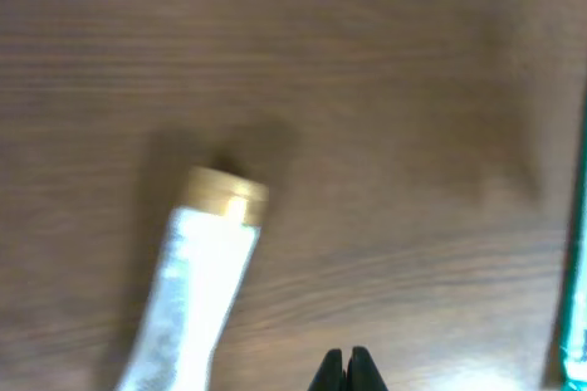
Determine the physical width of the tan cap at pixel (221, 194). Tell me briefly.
Best guess: 24 mm.
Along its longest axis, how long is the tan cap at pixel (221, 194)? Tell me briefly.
Looks like 46 mm.
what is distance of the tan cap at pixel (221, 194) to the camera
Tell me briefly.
Around 236 mm.
